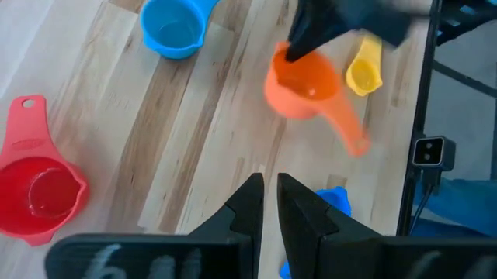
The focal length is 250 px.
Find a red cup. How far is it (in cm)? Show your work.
Location: (43, 185)
Edges: (44, 98), (44, 243)
Span in pixels = 243 - 98 = 145 px
Real span ~ 14.1 cm
Distance = focal length * real span / span in pixels = 250 * 14.1 / 145 = 24.3 cm
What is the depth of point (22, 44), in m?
0.285
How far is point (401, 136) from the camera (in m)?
0.413
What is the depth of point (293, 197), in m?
0.082
